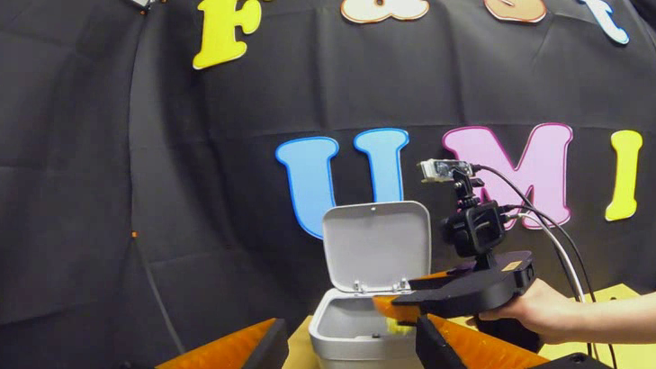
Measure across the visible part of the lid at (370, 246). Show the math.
Physical span: about 20.1 cm
Opposite edges: (324, 250), (430, 243)
Span in the image = sqrt((430 - 324)^2 + (250 - 243)^2) = 106 px
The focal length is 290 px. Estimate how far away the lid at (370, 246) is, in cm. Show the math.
Depth = focal length * physical span / span in the image = 290 * 20.1 / 106 = 55.0 cm
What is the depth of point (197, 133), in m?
0.742
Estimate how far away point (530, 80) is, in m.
0.592
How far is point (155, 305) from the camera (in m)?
0.647
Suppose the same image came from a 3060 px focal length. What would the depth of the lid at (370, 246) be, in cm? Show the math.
Depth = focal length * physical span / span in the image = 3060 * 20.1 / 106 = 580.2 cm
